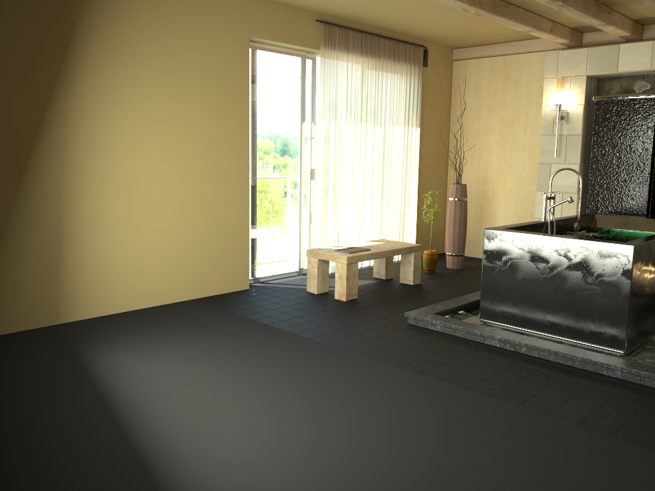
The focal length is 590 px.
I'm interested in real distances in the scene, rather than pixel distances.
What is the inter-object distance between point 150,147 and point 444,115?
4.19 meters

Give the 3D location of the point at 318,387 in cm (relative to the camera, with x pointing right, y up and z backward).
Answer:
(-5, -79, -330)

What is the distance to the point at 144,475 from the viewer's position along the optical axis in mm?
2385

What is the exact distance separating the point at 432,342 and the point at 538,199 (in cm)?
321

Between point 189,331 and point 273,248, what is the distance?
190 cm

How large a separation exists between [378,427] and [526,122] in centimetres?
519

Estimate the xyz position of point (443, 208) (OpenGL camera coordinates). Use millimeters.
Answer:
(1537, 497, -7831)

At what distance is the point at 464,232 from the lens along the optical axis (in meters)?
6.77

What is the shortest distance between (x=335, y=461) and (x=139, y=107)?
328 centimetres

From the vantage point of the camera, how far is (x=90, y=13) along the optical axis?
428 centimetres

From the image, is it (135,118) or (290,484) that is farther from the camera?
(135,118)

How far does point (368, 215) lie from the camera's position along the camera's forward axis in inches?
264

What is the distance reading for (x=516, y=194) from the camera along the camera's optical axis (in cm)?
714

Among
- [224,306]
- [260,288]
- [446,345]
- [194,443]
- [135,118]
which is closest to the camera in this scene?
[194,443]

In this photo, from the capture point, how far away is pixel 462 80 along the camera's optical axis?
7511 millimetres

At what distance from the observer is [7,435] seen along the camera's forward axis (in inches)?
106

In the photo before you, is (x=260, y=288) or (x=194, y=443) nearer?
(x=194, y=443)

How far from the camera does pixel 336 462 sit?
2.50 m

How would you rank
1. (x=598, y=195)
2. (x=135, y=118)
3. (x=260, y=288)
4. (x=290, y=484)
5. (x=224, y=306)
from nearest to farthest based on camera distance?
1. (x=290, y=484)
2. (x=135, y=118)
3. (x=224, y=306)
4. (x=260, y=288)
5. (x=598, y=195)

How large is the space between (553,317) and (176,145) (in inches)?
127

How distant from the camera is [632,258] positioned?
12.3 feet

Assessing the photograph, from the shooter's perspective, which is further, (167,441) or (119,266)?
(119,266)

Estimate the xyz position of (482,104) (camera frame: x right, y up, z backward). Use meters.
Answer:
(1.93, 1.76, -7.35)
